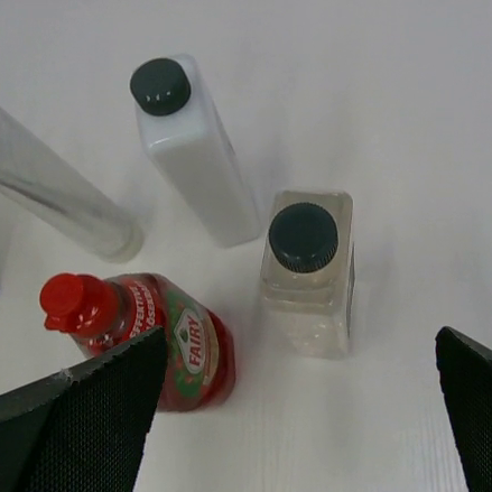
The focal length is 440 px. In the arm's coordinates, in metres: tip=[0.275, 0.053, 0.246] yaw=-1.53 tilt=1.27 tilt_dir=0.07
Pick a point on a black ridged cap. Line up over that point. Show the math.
Black ridged cap: pixel (304, 230)
Where the gripper would land: (334, 404)
Offset right in the image ≈ -0.004 m
Offset up in the image ≈ 0.066 m
Image right, in the arm's axes = (cos(yaw), sin(yaw)) = (cos(-1.53), sin(-1.53)) = (0.041, -0.999)
Image up, in the arm's axes = (-sin(yaw), cos(yaw)) = (0.999, 0.041)
Move = offset right · image right + offset up · image up = -0.004 · (0.041, -0.999) + 0.066 · (0.999, 0.041) = (0.066, 0.007) m
Goal = tip + move = (0.275, 0.053) + (0.066, 0.007) = (0.341, 0.060) m
Length of the move = √(0.066² + 0.007²) = 0.066 m
Already lined up (within 0.02 m)? 0.066 ≥ 0.02, so no
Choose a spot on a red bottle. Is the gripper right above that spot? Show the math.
Red bottle: pixel (100, 313)
Where the gripper would land: (334, 404)
Offset right in the image ≈ -0.101 m
Offset up in the image ≈ 0.023 m
Image right, in the arm's axes = (cos(yaw), sin(yaw)) = (cos(-1.53), sin(-1.53)) = (0.041, -0.999)
Image up, in the arm's axes = (-sin(yaw), cos(yaw)) = (0.999, 0.041)
Move = offset right · image right + offset up · image up = -0.101 · (0.041, -0.999) + 0.023 · (0.999, 0.041) = (0.019, 0.102) m
Goal = tip + move = (0.275, 0.053) + (0.019, 0.102) = (0.294, 0.155) m
Length of the move = √(0.019² + 0.102²) = 0.104 m
Lined up (within 0.02 m)? 0.104 ≥ 0.02, so no
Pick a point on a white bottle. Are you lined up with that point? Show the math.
White bottle: pixel (184, 139)
Where the gripper would land: (334, 404)
Offset right in the image ≈ -0.082 m
Offset up in the image ≈ 0.143 m
Image right, in the arm's axes = (cos(yaw), sin(yaw)) = (cos(-1.53), sin(-1.53)) = (0.041, -0.999)
Image up, in the arm's axes = (-sin(yaw), cos(yaw)) = (0.999, 0.041)
Move = offset right · image right + offset up · image up = -0.082 · (0.041, -0.999) + 0.143 · (0.999, 0.041) = (0.139, 0.088) m
Goal = tip + move = (0.275, 0.053) + (0.139, 0.088) = (0.414, 0.141) m
Length of the move = √(0.139² + 0.088²) = 0.165 m
Lined up (within 0.02 m)? 0.165 ≥ 0.02, so no
